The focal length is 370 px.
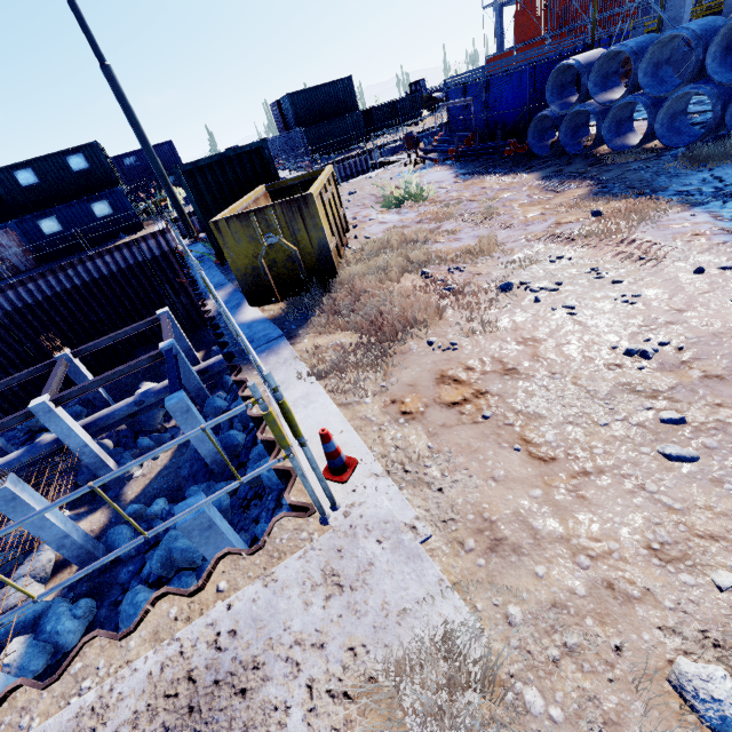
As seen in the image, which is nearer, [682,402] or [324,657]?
[324,657]

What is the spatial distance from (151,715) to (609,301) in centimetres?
548

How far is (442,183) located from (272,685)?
536 inches

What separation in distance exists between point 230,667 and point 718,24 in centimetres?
1339

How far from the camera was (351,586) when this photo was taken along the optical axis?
245 cm

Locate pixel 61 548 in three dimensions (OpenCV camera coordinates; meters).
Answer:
(-9.59, 5.74, 11.52)

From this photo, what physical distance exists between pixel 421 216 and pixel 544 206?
2942 millimetres

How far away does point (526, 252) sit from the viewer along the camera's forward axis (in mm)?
6223

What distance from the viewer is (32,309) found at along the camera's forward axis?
2041cm

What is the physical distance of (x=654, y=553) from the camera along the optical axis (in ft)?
7.04

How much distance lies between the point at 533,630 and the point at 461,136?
701 inches

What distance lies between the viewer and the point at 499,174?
11430mm

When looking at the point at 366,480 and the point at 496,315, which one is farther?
the point at 496,315

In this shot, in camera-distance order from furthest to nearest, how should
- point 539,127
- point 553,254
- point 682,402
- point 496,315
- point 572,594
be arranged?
point 539,127 > point 553,254 > point 496,315 > point 682,402 > point 572,594

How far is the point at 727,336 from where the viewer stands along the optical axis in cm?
342

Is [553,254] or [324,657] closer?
[324,657]

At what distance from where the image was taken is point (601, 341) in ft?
12.5

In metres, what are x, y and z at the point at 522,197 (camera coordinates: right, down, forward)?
(3.86, -4.17, 9.04)

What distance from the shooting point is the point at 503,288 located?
5.13m

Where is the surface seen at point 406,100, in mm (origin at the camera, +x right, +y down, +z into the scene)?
(3845, -25180, 34656)

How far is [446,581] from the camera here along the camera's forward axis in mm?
2322

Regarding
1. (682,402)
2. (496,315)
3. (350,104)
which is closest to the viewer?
(682,402)

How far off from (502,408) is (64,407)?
89.0 feet
